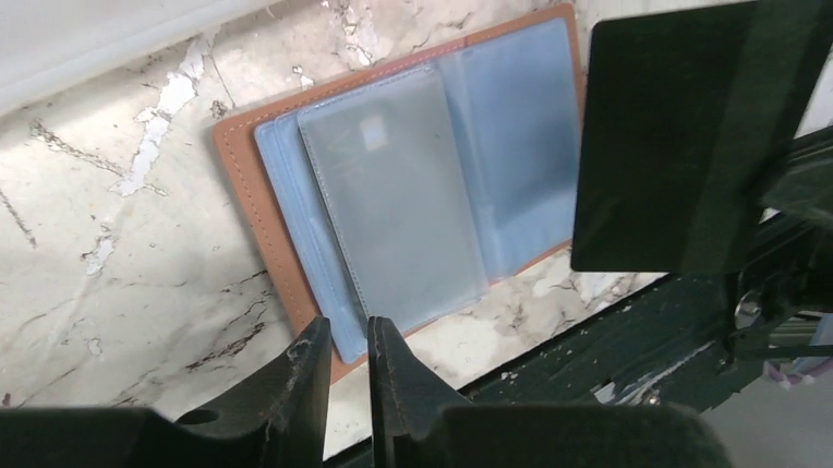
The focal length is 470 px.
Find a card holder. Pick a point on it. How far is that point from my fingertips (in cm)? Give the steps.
Where the fingertips would meet: at (352, 327), depth ≈ 14.9 cm
Card holder: at (487, 191), depth ≈ 20.1 cm
Forward = object depth - fingertip depth = 20.1 - 14.9 = 5.2 cm
Right of the fingertips ≈ 5.5 cm
Down from the fingertips ≈ -5.1 cm
Total distance = sqrt(forward^2 + right^2 + down^2) = sqrt(5.2^2 + 5.5^2 + (-5.1)^2) = 9.1 cm
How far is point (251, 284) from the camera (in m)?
0.168
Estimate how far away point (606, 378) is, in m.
0.282
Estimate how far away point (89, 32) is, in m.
0.101
